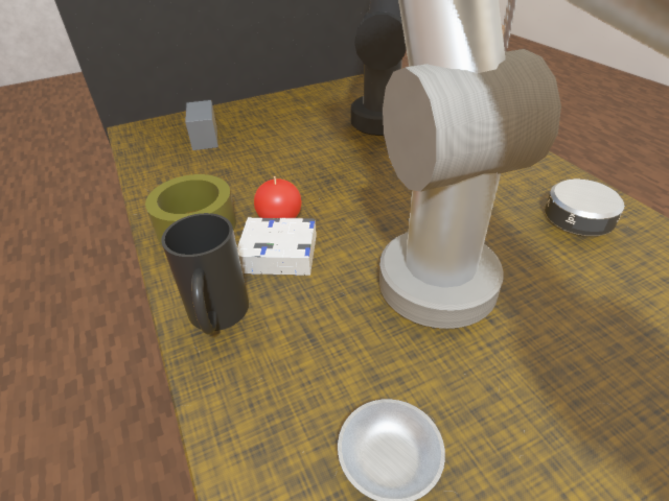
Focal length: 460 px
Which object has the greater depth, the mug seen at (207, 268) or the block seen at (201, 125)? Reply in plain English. Between the mug seen at (207, 268) and the block seen at (201, 125), the greater distance from the camera belongs to the block.
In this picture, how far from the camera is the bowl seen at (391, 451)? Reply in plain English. The distance between the lens and the bowl seen at (391, 451) is 36.6 cm.
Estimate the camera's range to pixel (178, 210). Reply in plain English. Pixel (178, 210) appears at a camera distance of 61.9 cm.
